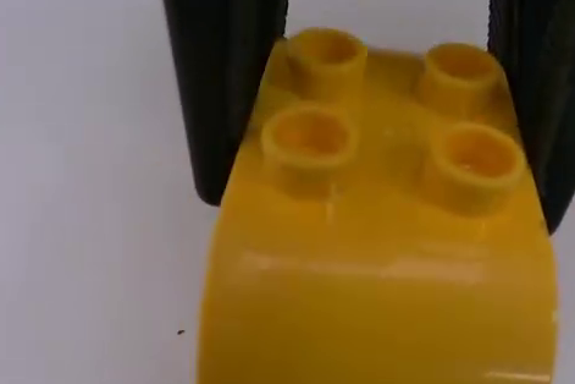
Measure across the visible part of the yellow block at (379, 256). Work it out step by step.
Physical size ~ 3.2 cm
Opposite edges: (213, 237), (554, 276)
Size in pixels = sqrt((554 - 213)**2 + (276 - 237)**2) = 343 px
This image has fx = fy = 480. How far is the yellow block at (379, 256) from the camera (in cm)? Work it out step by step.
Depth = focal length * physical size / size in pixels = 480 * 3.2 / 343 = 4.5 cm
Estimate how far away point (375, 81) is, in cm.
5.8
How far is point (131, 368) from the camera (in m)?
0.11
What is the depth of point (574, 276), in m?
0.12
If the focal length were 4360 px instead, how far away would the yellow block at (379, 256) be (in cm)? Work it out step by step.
Depth = focal length * physical size / size in pixels = 4360 * 3.2 / 343 = 40.7 cm
